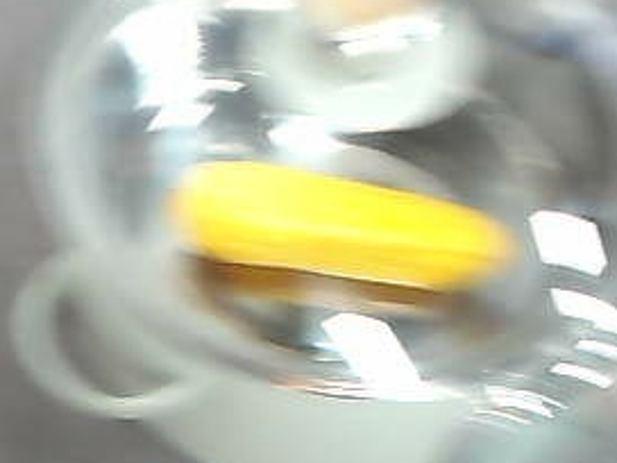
Prompt: Check the photo: how much farther is the spot at (463, 318) than the pot at (325, 430)? A rough figure will do. Answer in a sentence.
Response: Relative to the camera, the spot at (463, 318) is deeper than the pot at (325, 430) by 0.09 m.

Prompt: Check the photo: how much farther is the spot at (477, 187) than the yellow corn at (345, 225)? A rough figure will do. Answer in a sentence.
Response: Relative to the camera, the spot at (477, 187) is deeper than the yellow corn at (345, 225) by 0.07 m.

Prompt: Check the photo: how much farther is the spot at (44, 432) than the spot at (366, 12)? A rough figure will do. Answer in a sentence.
Response: Relative to the camera, the spot at (44, 432) is deeper than the spot at (366, 12) by 0.12 m.

Prompt: Check the photo: how much farther is the spot at (19, 103) than the spot at (216, 12)? A rough figure will do. Answer in a sentence.
Response: Relative to the camera, the spot at (19, 103) is deeper than the spot at (216, 12) by 0.11 m.

Prompt: Are the camera and the spot at (12, 119) separated by more than 1 m? True or false?
Response: false

